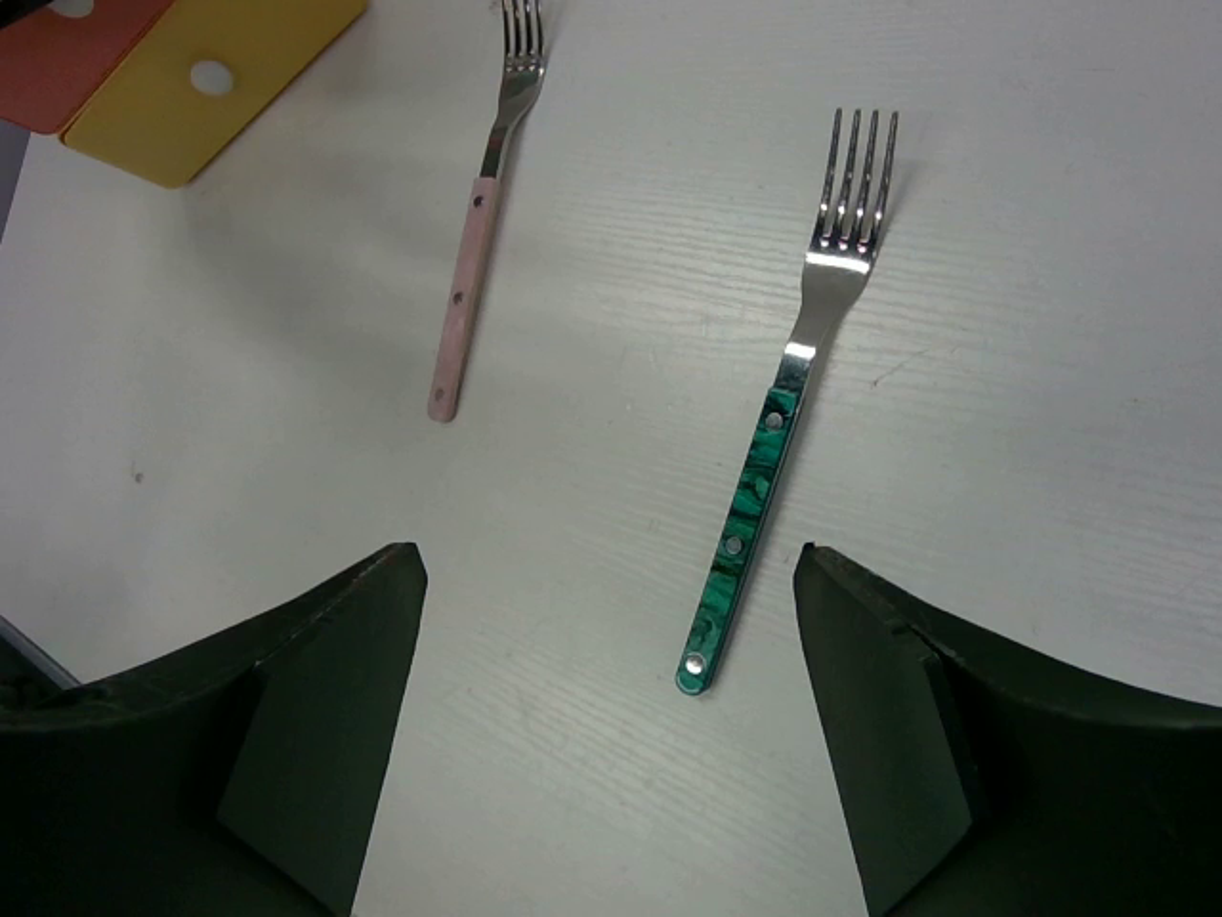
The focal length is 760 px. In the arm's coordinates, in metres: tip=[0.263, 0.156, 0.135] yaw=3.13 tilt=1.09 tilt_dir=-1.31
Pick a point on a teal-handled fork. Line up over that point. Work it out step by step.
Teal-handled fork: at (774, 430)
Going straight down, the gripper lands at: (792, 569)
Error right in the picture ≈ -0.001 m
Error up in the picture ≈ 0.048 m
Picture right, in the arm's axes = (cos(yaw), sin(yaw)) = (cos(3.13), sin(3.13)) = (-1.000, 0.012)
Picture up, in the arm's axes = (-sin(yaw), cos(yaw)) = (-0.012, -1.000)
Move = error right × picture right + error up × picture up = -0.001 × (-1.000, 0.012) + 0.048 × (-0.012, -1.000) = (0.000, -0.048) m
Goal = tip + move = (0.263, 0.156) + (0.000, -0.048) = (0.263, 0.108) m
Length of the move = √(0.000² + (-0.048)²) = 0.048 m
Already lined up (within 0.02 m)? 0.048 ≥ 0.02, so no
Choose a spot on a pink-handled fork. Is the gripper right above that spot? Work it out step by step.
Pink-handled fork: at (474, 258)
Going straight down, the gripper lands at: (792, 569)
Error right in the picture ≈ -0.138 m
Error up in the picture ≈ 0.144 m
Picture right, in the arm's axes = (cos(yaw), sin(yaw)) = (cos(3.13), sin(3.13)) = (-1.000, 0.012)
Picture up, in the arm's axes = (-sin(yaw), cos(yaw)) = (-0.012, -1.000)
Move = error right × picture right + error up × picture up = -0.138 × (-1.000, 0.012) + 0.144 × (-0.012, -1.000) = (0.136, -0.146) m
Goal = tip + move = (0.263, 0.156) + (0.136, -0.146) = (0.399, 0.010) m
Length of the move = √(0.136² + (-0.146)²) = 0.200 m
Lined up (within 0.02 m)? 0.200 ≥ 0.02, so no
